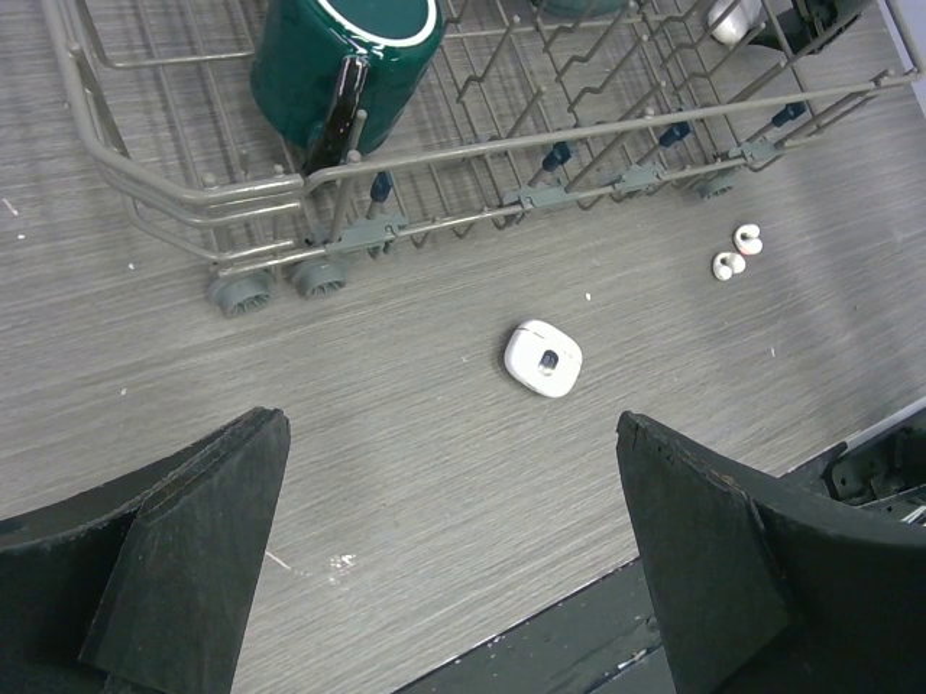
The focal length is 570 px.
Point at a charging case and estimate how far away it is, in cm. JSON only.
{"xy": [541, 354], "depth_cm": 38.0}
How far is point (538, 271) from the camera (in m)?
0.418
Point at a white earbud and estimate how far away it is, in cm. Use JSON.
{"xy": [747, 242], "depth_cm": 48.6}
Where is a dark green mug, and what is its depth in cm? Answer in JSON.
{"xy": [333, 58], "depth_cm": 26.7}
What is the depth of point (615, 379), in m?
0.424
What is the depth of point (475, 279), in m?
0.399
